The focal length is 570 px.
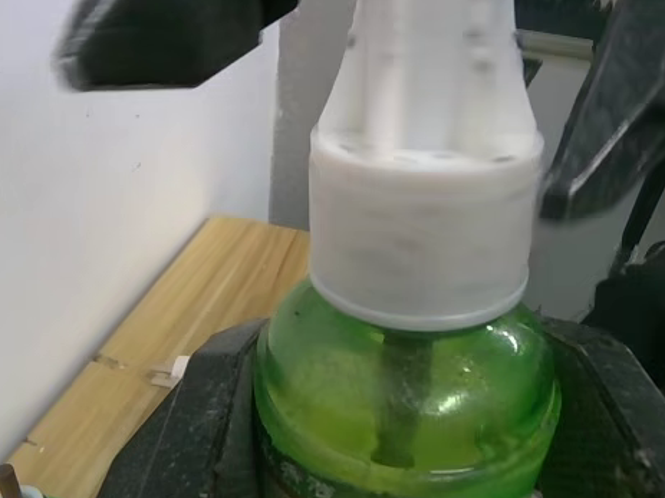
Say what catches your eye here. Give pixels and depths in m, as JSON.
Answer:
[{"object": "bottle", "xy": [405, 431], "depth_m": 0.064}, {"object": "brown wick", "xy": [6, 487], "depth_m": 0.215}]

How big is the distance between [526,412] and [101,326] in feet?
1.219

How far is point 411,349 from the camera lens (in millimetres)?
65

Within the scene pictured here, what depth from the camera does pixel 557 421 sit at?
7.2cm

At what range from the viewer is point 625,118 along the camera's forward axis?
0.067 m

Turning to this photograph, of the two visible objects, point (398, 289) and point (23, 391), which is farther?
point (23, 391)

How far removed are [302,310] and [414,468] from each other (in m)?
0.024

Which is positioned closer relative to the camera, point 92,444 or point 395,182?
point 395,182

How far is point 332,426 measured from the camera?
0.065m

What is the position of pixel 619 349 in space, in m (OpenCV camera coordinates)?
(0.038, 0.013, 0.073)

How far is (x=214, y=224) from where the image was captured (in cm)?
54.1

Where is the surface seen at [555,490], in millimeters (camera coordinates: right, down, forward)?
(30, 32, 72)

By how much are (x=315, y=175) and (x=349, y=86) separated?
0.034 ft

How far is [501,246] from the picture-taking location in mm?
61

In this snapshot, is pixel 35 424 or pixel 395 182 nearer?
pixel 395 182

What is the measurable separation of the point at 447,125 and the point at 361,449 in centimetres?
3.7

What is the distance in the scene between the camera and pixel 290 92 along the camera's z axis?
68.4 centimetres

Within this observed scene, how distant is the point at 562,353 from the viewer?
0.245 ft
